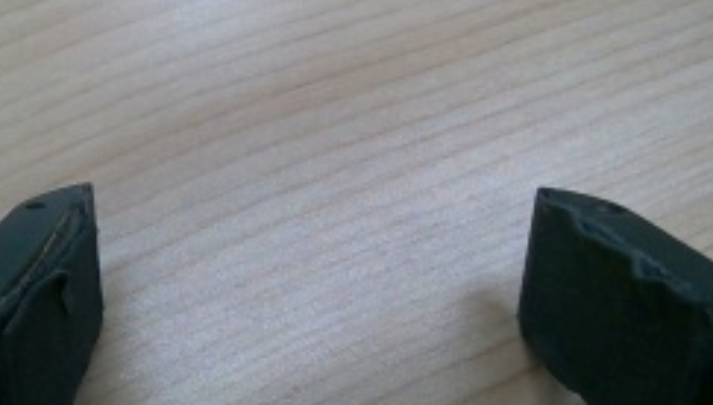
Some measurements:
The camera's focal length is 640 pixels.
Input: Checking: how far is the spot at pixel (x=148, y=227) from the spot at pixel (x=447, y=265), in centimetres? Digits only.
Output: 5.2
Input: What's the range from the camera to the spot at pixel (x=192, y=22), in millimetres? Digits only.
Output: 132
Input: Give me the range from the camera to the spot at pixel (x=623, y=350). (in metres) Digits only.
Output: 0.074
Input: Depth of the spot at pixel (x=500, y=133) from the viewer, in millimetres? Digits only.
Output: 128
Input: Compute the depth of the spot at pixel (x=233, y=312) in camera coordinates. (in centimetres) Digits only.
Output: 10.3
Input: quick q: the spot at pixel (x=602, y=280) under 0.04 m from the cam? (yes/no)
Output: No
